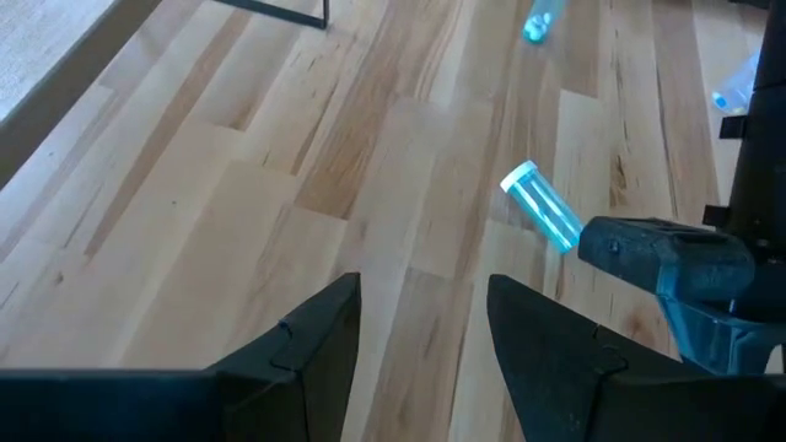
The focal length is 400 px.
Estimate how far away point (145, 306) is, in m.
0.223
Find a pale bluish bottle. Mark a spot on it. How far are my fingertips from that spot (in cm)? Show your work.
Where the fingertips would meet: pixel (432, 293), depth ≈ 11.0 cm
Pale bluish bottle: pixel (539, 210), depth ≈ 26.6 cm
Forward = object depth − fingertip depth = 26.6 − 11.0 = 15.6 cm
Right of the fingertips ≈ 8.6 cm
Down from the fingertips ≈ -2.8 cm
Total distance = √(forward² + right² + down²) = √(15.6² + 8.6² + (-2.8)²) = 18.0 cm
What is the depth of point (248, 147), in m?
0.275
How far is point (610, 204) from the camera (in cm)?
29.1
